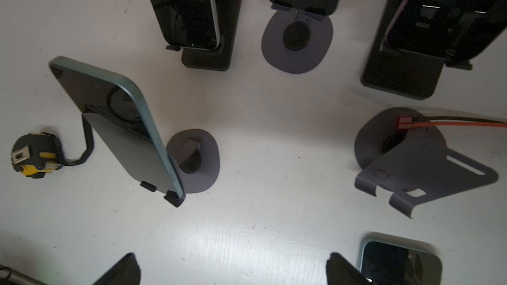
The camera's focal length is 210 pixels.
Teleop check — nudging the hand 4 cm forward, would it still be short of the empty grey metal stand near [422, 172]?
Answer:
Yes.
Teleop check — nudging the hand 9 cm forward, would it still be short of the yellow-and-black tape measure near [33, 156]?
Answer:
Yes.
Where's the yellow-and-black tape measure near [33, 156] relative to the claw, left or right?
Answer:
Left.
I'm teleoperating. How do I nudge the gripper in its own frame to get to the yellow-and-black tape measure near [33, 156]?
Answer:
Left by 30 cm, down by 7 cm, forward by 22 cm.
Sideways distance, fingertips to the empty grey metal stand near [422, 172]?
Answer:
Right by 16 cm.
